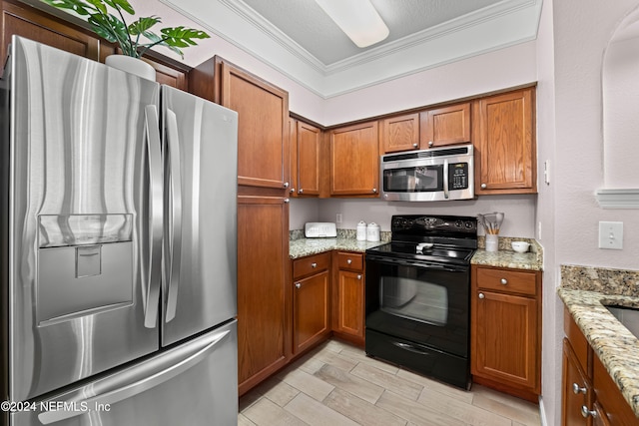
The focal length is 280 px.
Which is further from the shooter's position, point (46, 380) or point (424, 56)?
point (424, 56)

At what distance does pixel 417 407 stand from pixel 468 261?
3.45 ft

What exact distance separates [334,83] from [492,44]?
1.65 m

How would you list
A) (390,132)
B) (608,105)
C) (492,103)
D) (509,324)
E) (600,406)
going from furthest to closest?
(390,132)
(492,103)
(509,324)
(608,105)
(600,406)

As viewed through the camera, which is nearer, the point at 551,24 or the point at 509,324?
the point at 551,24

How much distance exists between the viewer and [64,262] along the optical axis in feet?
3.02

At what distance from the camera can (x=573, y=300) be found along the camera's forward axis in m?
1.16

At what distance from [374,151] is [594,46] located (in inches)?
68.9

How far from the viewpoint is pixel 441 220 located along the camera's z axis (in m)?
2.69

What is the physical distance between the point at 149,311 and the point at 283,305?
108 cm

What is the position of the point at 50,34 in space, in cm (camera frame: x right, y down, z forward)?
(-132, -88, 135)

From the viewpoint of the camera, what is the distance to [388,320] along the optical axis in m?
2.34

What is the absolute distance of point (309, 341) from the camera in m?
2.38

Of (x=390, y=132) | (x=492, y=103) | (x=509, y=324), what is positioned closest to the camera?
(x=509, y=324)

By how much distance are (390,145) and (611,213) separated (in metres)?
1.78

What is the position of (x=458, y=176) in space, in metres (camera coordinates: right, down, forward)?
(1.18, -0.31, 2.34)

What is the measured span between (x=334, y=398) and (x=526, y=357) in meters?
1.32

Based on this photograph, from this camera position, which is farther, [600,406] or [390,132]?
[390,132]

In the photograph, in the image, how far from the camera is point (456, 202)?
266 centimetres

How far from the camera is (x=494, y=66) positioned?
8.03 ft

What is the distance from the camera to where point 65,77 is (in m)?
0.92

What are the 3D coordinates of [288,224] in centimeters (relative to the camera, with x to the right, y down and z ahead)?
(-24, 9, 213)

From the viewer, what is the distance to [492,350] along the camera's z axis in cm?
195
